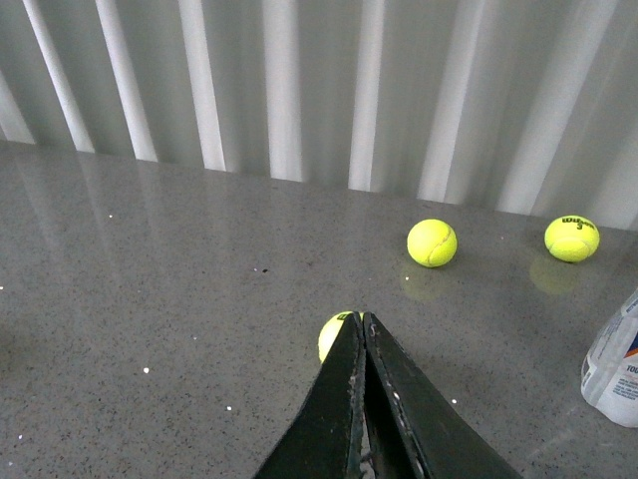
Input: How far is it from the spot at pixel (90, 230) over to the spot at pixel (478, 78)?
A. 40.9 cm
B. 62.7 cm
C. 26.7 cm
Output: B
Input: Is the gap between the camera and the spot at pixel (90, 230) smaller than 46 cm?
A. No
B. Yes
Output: A
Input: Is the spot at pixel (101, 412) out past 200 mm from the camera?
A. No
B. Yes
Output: B
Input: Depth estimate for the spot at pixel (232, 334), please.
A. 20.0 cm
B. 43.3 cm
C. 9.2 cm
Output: B
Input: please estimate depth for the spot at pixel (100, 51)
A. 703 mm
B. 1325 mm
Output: A
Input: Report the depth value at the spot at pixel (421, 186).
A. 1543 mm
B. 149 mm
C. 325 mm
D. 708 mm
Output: D
